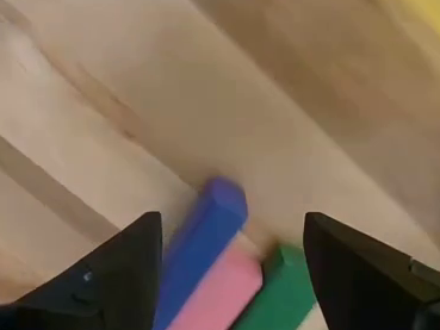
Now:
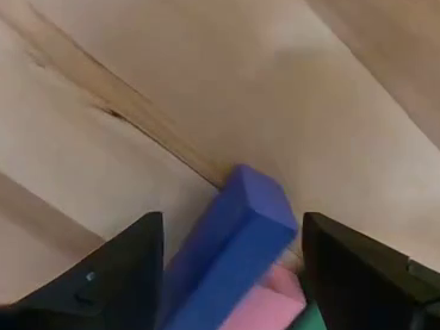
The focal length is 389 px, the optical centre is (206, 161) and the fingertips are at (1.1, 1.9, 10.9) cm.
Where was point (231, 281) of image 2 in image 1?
[201, 253]
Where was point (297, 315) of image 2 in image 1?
[256, 292]
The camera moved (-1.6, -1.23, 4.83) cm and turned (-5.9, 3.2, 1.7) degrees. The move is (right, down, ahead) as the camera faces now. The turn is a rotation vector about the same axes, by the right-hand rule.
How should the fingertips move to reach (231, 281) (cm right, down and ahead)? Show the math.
Same point in image 1: (201, 253)
Lens distortion: small
With the camera's turn undone = (201, 253) rotated by (5.9, -3.2, -1.7) degrees = (182, 212)
Shift in y = 212 - 281 = -69 px
Pixels from centre = 212 - 161 = 51 px
Depth = (focal length * move down - pixels from centre * move ahead) / shift = (389 * (-1.23) - 51 * 4.83) / (-69) = (-478.47 - 246.33) / (-69) = -724.8 / (-69) = 10.5 cm
Right of the camera = (x - centre x) * depth / focal length = (231 - 206) * 10.5 / 389 = 0.7 cm
Down from the camera = (y - centre y) * depth / focal length = (281 - 161) * 10.5 / 389 = 3.2 cm
From the fingertips = (right, down, depth) - fingertips = (0.7, 3.2, 10.5) - (1.1, 1.9, 10.9) = (-0.4, 1.3, -0.4) cm
Between the fingers? maybe
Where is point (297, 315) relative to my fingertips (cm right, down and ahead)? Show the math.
Same point in image 1: (256, 292)
Lens distortion: small
With the camera's turn undone = (256, 292) rotated by (5.9, -3.2, -1.7) degrees = (236, 247)
Shift in y = 247 - 315 = -68 px
Pixels from centre = 247 - 161 = 86 px
Depth = (focal length * move down - pixels from centre * move ahead) / shift = (389 * (-1.23) - 86 * 4.83) / (-68) = (-478.47 - 415.38) / (-68) = -893.85 / (-68) = 13.1 cm
Right of the camera = (x - centre x) * depth / focal length = (297 - 206) * 13.1 / 389 = 3.1 cm
Down from the camera = (y - centre y) * depth / focal length = (315 - 161) * 13.1 / 389 = 5.2 cm
From the fingertips = (right, down, depth) - fingertips = (3.1, 5.2, 13.1) - (1.1, 1.9, 10.9) = (2.0, 3.3, 2.2) cm
Between the fingers? no
